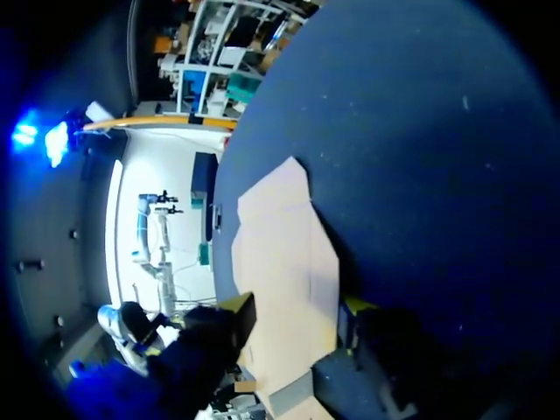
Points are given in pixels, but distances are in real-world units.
**Question:** What's the length of the vector from the spot at pixel [212, 161] to the spot at pixel [158, 112]?
**Answer:** About 2.60 m.

**Question:** Compute the depth of the spot at pixel [415, 124] in camera coordinates.
**Answer:** About 0.06 m.

**Question:** Less than 0.3 m between the lens and the spot at pixel [304, 297]? (Y/N)
**Answer:** Y.

**Question:** Find the distance between the spot at pixel [195, 233] and the camera.
**Answer:** About 2.79 m.

**Question:** Compute the norm of the vector from the spot at pixel [415, 124] to the spot at pixel [187, 259].
**Answer:** About 3.25 m.

